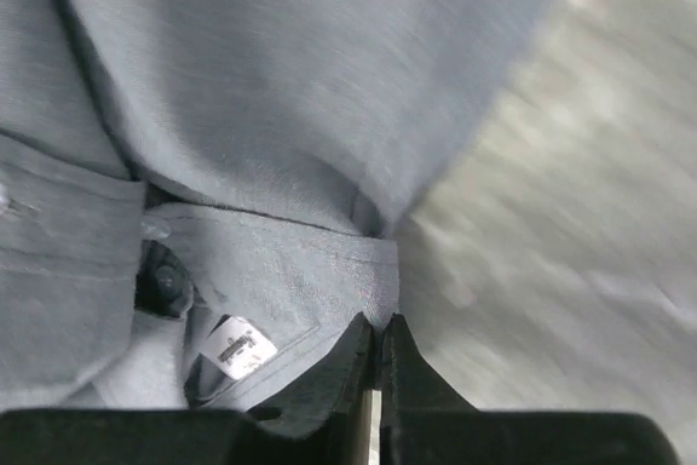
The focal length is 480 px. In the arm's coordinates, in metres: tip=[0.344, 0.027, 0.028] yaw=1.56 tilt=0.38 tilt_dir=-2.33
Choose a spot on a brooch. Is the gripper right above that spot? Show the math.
Brooch: at (163, 280)
Spot straight below the gripper: (392, 297)
Error right in the picture ~ -0.079 m
Error up in the picture ~ 0.001 m
Picture right, in the arm's axes = (cos(yaw), sin(yaw)) = (cos(1.56), sin(1.56)) = (0.011, 1.000)
Picture up, in the arm's axes = (-sin(yaw), cos(yaw)) = (-1.000, 0.011)
Move = error right * picture right + error up * picture up = -0.079 * (0.011, 1.000) + 0.001 * (-1.000, 0.011) = (-0.002, -0.079) m
Target = tip + move = (0.344, 0.027) + (-0.002, -0.079) = (0.342, -0.052) m
Distance to move = sqrt((-0.002)**2 + (-0.079)**2) = 0.079 m
Lined up (within 0.02 m)? 0.079 >= 0.02, so no
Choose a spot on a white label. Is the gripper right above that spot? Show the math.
White label: at (236, 346)
Spot straight below the gripper: (392, 297)
Error right in the picture ~ -0.058 m
Error up in the picture ~ -0.027 m
Picture right, in the arm's axes = (cos(yaw), sin(yaw)) = (cos(1.56), sin(1.56)) = (0.011, 1.000)
Picture up, in the arm's axes = (-sin(yaw), cos(yaw)) = (-1.000, 0.011)
Move = error right * picture right + error up * picture up = -0.058 * (0.011, 1.000) + (-0.027) * (-1.000, 0.011) = (0.026, -0.058) m
Target = tip + move = (0.344, 0.027) + (0.026, -0.058) = (0.370, -0.031) m
Distance to move = sqrt(0.026**2 + (-0.058)**2) = 0.064 m
Lined up (within 0.02 m)? 0.064 >= 0.02, so no
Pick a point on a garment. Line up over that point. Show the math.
Garment: at (291, 135)
Spot straight below the gripper: (392, 297)
Error right in the picture ~ -0.030 m
Error up in the picture ~ 0.053 m
Picture right, in the arm's axes = (cos(yaw), sin(yaw)) = (cos(1.56), sin(1.56)) = (0.011, 1.000)
Picture up, in the arm's axes = (-sin(yaw), cos(yaw)) = (-1.000, 0.011)
Move = error right * picture right + error up * picture up = -0.030 * (0.011, 1.000) + 0.053 * (-1.000, 0.011) = (-0.053, -0.029) m
Target = tip + move = (0.344, 0.027) + (-0.053, -0.029) = (0.291, -0.002) m
Distance to move = sqrt((-0.053)**2 + (-0.029)**2) = 0.060 m
Lined up before the move (within 0.02 m)? 0.060 >= 0.02, so no
